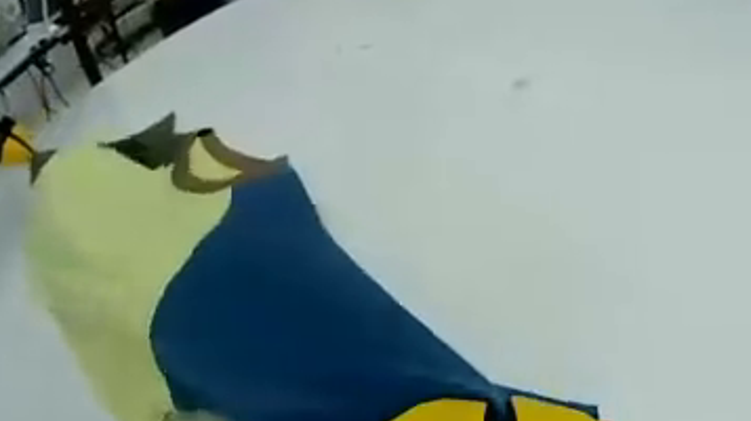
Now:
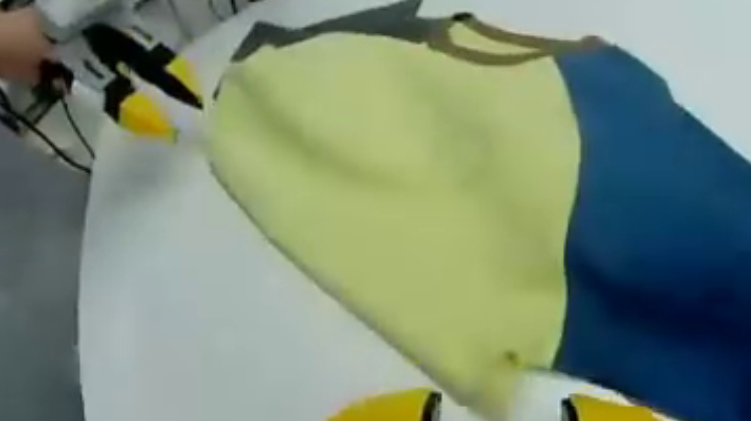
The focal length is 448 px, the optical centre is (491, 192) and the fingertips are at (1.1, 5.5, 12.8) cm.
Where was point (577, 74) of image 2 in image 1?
[238, 206]
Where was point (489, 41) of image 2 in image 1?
[213, 161]
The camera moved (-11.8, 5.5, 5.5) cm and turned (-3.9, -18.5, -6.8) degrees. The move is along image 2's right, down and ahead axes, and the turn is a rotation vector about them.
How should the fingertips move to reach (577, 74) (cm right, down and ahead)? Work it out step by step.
Same point in image 1: (238, 206)
Lens distortion: too large to triangulate
Depth by eye ≈ 24.9 cm
Right of the camera ≈ 5.0 cm
Down from the camera ≈ -6.8 cm
From the fingertips = (right, down, depth) - fingertips = (5.0, -6.8, 24.9) - (1.1, 5.5, 12.8) = (3.9, -12.3, 12.1) cm
Between the fingers? no
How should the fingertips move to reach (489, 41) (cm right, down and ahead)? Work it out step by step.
Same point in image 1: (213, 161)
Lens distortion: too large to triangulate
Depth by eye ≈ 31.7 cm
Right of the camera ≈ -0.2 cm
Down from the camera ≈ -11.2 cm
From the fingertips = (right, down, depth) - fingertips = (-0.2, -11.2, 31.7) - (1.1, 5.5, 12.8) = (-1.3, -16.7, 18.9) cm
Between the fingers? no
